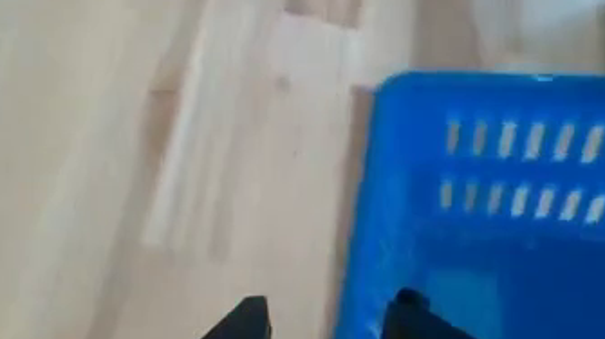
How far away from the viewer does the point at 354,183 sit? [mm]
Roughly 299 mm.
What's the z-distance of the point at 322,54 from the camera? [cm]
The point at 322,54 sits about 33.6 cm away.
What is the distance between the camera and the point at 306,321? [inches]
10.2 in from the camera.
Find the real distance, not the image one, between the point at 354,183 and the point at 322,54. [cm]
Around 8.1 cm.
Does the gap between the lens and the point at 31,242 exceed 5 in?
yes
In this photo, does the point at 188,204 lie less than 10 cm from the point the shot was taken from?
no
